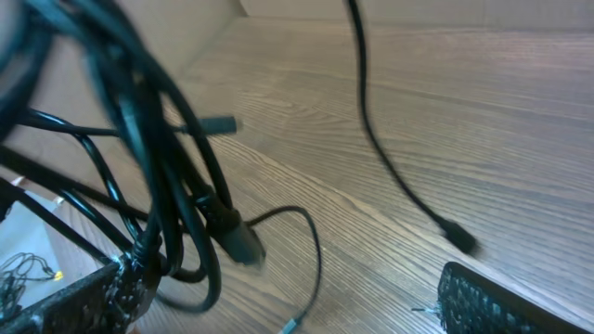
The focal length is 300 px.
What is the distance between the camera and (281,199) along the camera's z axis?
48.8 cm

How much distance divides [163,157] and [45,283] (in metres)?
2.743

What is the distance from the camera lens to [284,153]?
0.542 metres

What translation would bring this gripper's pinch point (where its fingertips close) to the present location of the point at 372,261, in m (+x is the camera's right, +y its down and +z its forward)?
(0.097, 0.084, 0.280)

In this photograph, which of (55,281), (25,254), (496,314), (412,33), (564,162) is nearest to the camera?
(496,314)

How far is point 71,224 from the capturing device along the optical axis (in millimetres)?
708

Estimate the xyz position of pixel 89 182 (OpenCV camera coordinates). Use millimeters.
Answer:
(-539, 44, 787)

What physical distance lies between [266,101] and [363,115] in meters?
0.231

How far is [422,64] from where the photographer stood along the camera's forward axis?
0.518m

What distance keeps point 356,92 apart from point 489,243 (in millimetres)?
325

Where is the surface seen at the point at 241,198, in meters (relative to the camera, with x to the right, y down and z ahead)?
(-0.092, 0.056, 0.525)

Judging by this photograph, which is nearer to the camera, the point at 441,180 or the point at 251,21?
the point at 441,180

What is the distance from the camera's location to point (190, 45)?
923mm

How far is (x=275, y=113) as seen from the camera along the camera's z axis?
616mm

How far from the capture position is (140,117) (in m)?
0.074

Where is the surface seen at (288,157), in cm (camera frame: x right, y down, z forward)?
(-1.1, -1.5, 53.3)

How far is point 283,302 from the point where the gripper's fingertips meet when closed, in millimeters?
332

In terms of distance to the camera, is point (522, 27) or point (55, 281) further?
point (55, 281)

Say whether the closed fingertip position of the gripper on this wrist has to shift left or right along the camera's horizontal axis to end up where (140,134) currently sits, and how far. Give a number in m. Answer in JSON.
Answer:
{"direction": "left", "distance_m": 0.038}

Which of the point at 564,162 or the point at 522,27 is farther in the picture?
the point at 522,27

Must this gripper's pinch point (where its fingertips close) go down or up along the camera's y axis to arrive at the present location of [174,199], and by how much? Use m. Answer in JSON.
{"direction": "up", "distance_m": 0.025}

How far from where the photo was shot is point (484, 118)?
1.363 feet

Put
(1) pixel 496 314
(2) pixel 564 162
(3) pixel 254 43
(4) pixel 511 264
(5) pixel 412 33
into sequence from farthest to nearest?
(3) pixel 254 43, (5) pixel 412 33, (2) pixel 564 162, (4) pixel 511 264, (1) pixel 496 314

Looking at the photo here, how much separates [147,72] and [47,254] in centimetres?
291.9

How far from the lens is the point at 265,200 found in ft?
1.638

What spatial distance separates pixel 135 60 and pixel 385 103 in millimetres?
478

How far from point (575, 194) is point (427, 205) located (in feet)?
0.488
